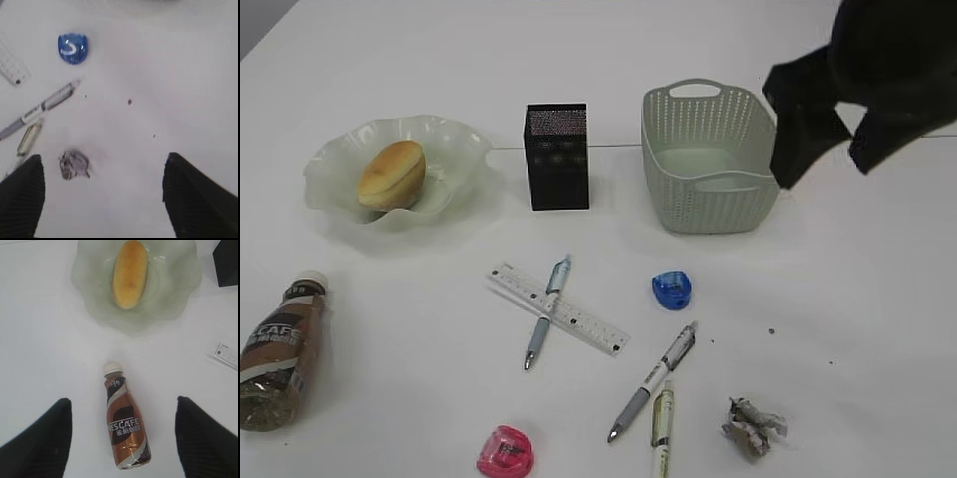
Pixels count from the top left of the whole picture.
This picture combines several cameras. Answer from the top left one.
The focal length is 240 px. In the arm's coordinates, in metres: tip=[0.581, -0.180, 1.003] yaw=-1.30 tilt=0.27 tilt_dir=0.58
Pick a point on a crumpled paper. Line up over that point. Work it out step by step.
Crumpled paper: pixel (74, 164)
Where the gripper would land: (112, 102)
Offset right in the image ≈ -0.048 m
Offset up in the image ≈ -0.077 m
Image right, in the arm's axes = (cos(yaw), sin(yaw)) = (cos(-1.30), sin(-1.30)) = (0.267, -0.964)
Image up, in the arm's axes = (-sin(yaw), cos(yaw)) = (0.964, 0.267)
Move = offset right * image right + offset up * image up = -0.048 * (0.267, -0.964) + (-0.077) * (0.964, 0.267) = (-0.087, 0.026) m
Goal = tip + move = (0.581, -0.180) + (-0.087, 0.026) = (0.494, -0.154) m
Length of the move = sqrt((-0.087)^2 + 0.026^2) = 0.091 m
Already lined up (within 0.02 m)? 0.091 >= 0.02, so no
